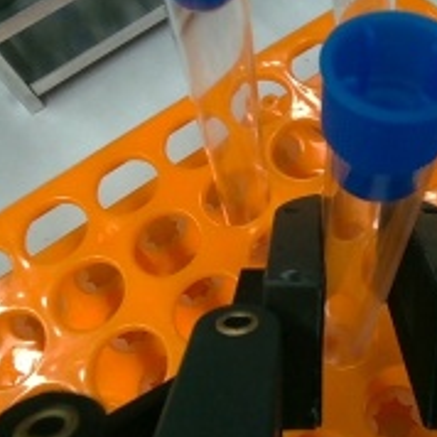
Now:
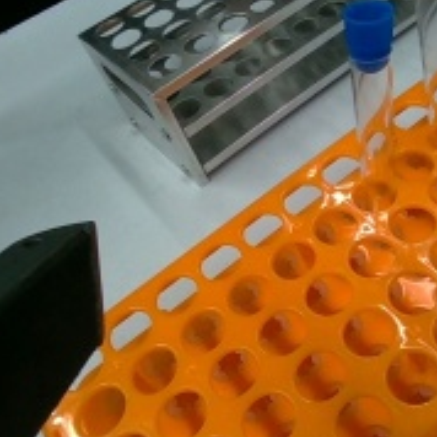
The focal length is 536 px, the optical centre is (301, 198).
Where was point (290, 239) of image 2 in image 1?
[92, 254]
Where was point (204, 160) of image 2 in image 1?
[33, 78]
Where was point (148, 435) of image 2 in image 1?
out of view
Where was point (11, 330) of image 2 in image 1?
on the gripper
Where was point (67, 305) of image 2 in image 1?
on the gripper
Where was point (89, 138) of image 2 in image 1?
out of view
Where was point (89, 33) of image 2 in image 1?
out of view
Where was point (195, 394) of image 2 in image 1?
out of view
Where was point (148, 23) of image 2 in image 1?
out of view
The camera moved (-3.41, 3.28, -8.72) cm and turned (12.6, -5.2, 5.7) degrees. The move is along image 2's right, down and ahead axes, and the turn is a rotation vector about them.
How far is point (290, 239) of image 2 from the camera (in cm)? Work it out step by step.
Match in image 1: (92, 254)
Lens distortion: small
Without the rotation = (92, 254) rotated by (-12.6, 5.2, -5.7) degrees = (150, 393)
Disparity in y = 393 - 239 = 154 px
Pixels from centre = 393 - 198 = 195 px
Depth = (focal length × move down - pixels from centre × move ahead) / disparity = (536 × 3.28 - 195 × (-8.72)) / 154 = (1758.08 - (-1700.4)) / 154 = 3458.48 / 154 = 22.5 cm
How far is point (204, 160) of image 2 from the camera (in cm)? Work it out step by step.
Match in image 1: (33, 78)
Lens distortion: small
Without the rotation = (33, 78) rotated by (-12.6, 5.2, -5.7) degrees = (92, 223)
Disparity in x = 92 - 204 = -112 px
Pixels from centre = 92 - 301 = -209 px
Depth = (focal length × move right - pixels from centre × move ahead) / disparity = (536 × (-3.41) - (-209) × (-8.72)) / (-112) = (-1827.76 - 1822.48) / (-112) = -3650.24 / (-112) = 32.6 cm
